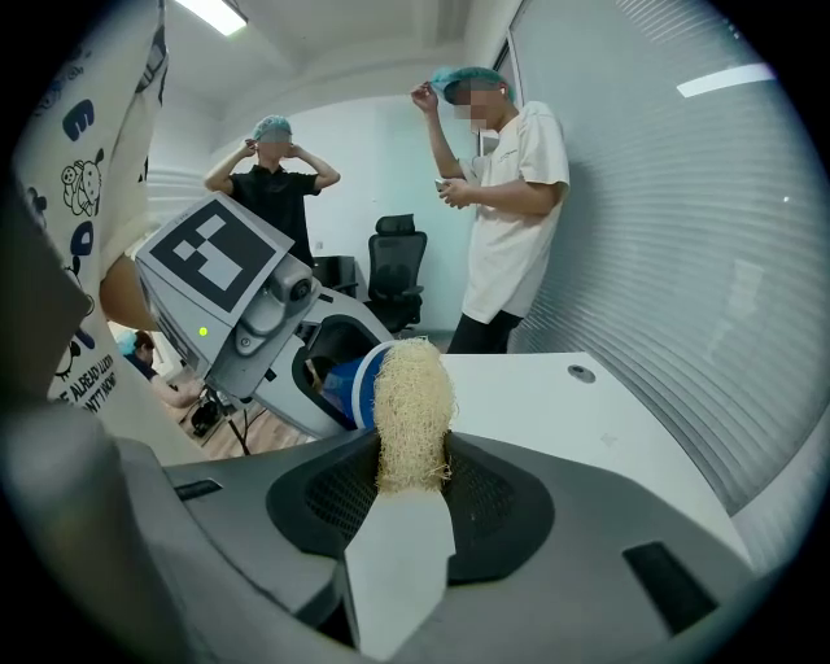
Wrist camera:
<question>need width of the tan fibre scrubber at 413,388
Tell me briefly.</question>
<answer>For the tan fibre scrubber at 413,388, the width is 4.2 cm.</answer>
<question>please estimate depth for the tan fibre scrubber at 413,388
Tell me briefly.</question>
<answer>The tan fibre scrubber at 413,388 sits 10.2 cm from the camera.</answer>
